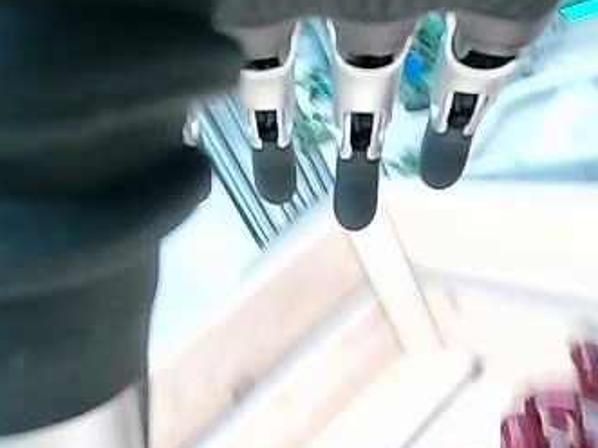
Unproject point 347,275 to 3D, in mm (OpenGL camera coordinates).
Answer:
(32, -34, -378)

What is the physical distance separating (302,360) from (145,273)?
310 millimetres

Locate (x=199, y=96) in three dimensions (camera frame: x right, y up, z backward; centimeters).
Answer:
(-1.0, 1.2, -5.9)

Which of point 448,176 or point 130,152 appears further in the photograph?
point 448,176

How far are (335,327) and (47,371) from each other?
32.3cm

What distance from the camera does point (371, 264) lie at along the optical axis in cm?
37.8

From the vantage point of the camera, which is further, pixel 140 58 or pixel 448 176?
pixel 448 176

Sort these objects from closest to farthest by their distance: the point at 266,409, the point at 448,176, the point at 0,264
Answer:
1. the point at 0,264
2. the point at 448,176
3. the point at 266,409

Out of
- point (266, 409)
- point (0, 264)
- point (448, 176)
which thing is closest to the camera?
point (0, 264)

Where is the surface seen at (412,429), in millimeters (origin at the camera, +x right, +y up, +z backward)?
(70, -124, -332)

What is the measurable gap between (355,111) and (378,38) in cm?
3.0

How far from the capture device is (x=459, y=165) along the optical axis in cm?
17.5

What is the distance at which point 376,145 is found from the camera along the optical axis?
0.170m

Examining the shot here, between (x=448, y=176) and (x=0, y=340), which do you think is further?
(x=448, y=176)

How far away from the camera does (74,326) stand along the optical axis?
0.058 meters

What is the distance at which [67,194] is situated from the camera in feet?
0.175

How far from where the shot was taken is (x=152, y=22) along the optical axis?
5.2 centimetres

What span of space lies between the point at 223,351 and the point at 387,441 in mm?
115

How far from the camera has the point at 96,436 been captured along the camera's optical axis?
64 millimetres

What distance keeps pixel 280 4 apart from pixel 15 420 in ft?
0.186

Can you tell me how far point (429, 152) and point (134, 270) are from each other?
0.427ft

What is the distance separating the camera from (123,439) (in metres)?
0.067

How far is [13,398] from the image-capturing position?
5.8cm
